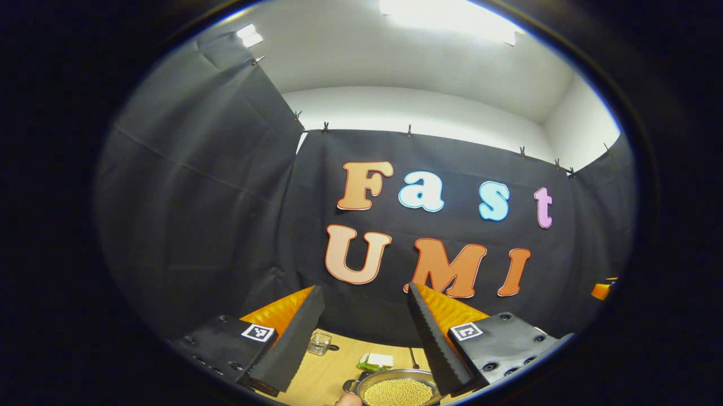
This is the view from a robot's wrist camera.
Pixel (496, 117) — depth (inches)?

Looks like 71.9 inches.

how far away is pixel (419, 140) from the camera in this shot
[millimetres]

It's about 1050 millimetres away.

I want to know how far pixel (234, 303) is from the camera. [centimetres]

About 55.5 centimetres.

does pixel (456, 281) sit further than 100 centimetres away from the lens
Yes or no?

no

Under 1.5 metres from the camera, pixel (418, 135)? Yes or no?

yes

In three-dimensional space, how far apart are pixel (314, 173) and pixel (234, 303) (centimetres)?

Looks like 96.1 centimetres.

